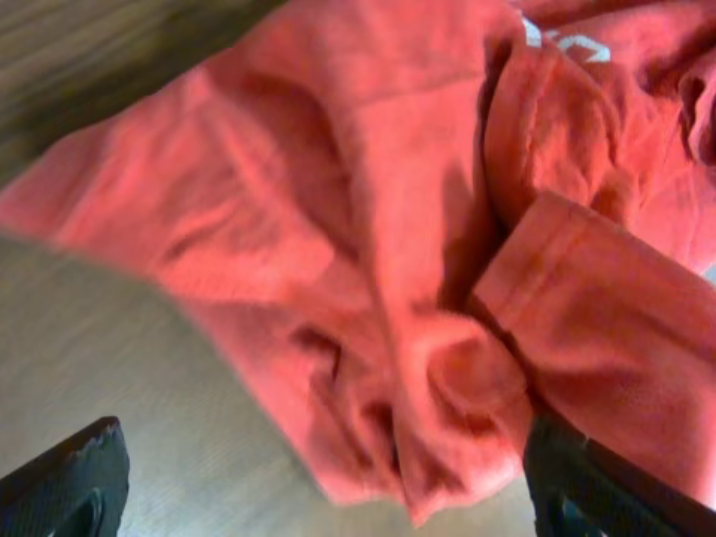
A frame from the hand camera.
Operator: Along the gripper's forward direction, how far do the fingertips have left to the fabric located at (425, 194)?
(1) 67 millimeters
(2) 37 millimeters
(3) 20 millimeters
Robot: 1
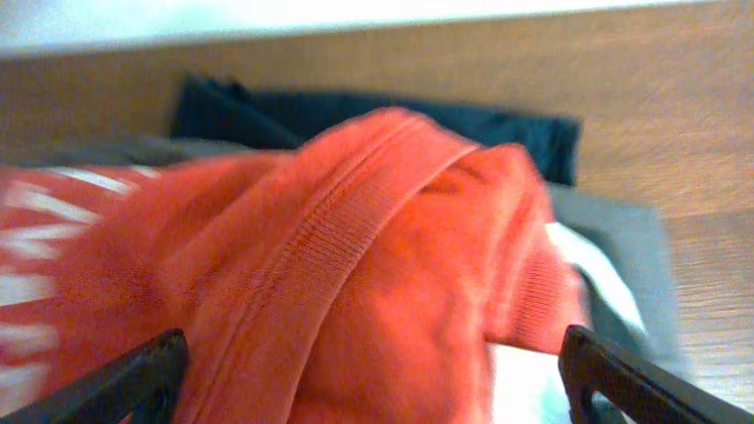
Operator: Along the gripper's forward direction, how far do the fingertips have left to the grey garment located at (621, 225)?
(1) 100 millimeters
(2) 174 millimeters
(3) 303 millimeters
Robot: 1
